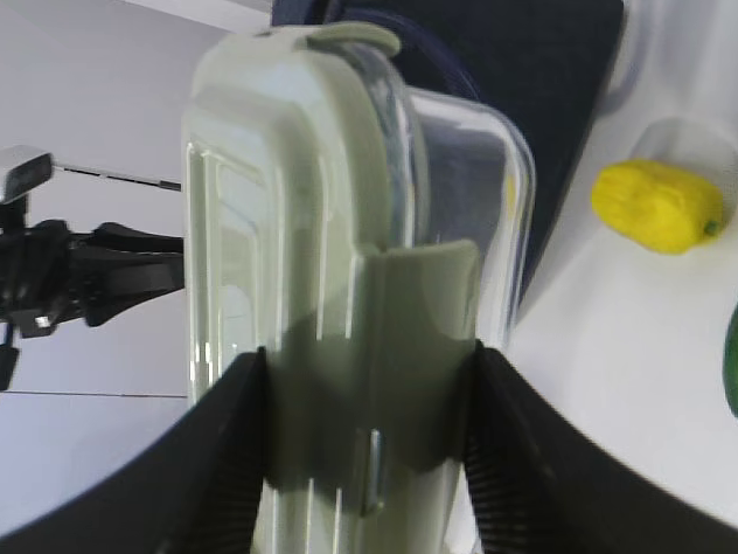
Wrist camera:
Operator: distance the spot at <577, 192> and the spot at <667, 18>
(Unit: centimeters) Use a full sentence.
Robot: Taking depth into account, the spot at <577, 192> and the spot at <667, 18> are 11.3 centimeters apart.
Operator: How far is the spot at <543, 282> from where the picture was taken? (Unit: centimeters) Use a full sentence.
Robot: By my estimate, the spot at <543, 282> is 40.2 centimeters from the camera.
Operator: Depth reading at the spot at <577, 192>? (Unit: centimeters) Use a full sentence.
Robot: The camera sees the spot at <577, 192> at a depth of 38.2 centimeters.
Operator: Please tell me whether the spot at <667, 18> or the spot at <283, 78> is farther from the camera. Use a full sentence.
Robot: Of the two, the spot at <667, 18> and the spot at <283, 78>, the farther is the spot at <667, 18>.
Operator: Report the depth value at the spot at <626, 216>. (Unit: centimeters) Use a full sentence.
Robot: The z-distance from the camera to the spot at <626, 216> is 29.7 centimeters.
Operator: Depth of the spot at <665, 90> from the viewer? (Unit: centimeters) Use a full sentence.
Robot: From where the picture was taken, the spot at <665, 90> is about 33.0 centimeters away.
